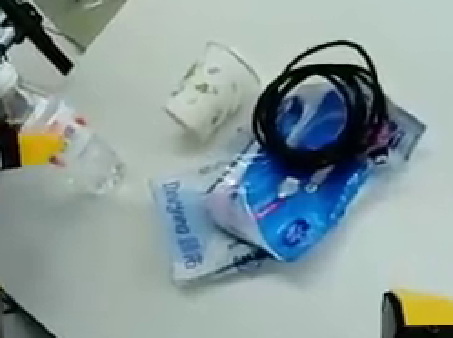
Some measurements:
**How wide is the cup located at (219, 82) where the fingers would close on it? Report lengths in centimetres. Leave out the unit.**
6.0

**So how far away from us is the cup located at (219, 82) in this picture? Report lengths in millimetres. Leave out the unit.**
351

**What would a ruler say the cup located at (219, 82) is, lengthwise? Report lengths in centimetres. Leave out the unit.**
8.5

